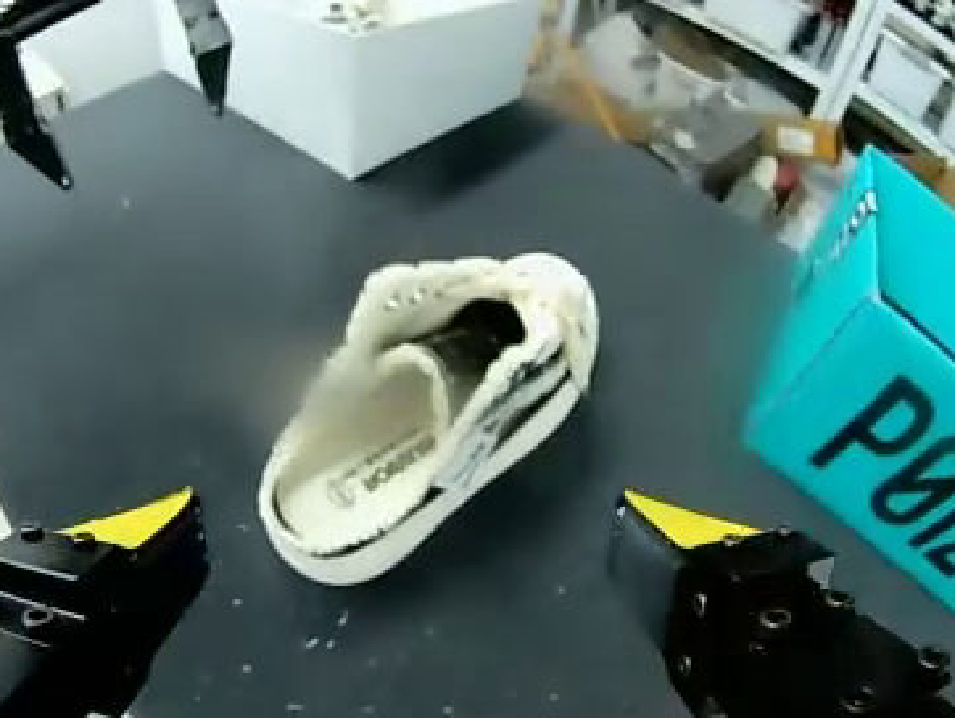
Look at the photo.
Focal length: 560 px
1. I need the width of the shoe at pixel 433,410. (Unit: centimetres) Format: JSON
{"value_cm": 11.5}
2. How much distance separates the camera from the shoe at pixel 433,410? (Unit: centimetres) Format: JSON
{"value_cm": 27.0}
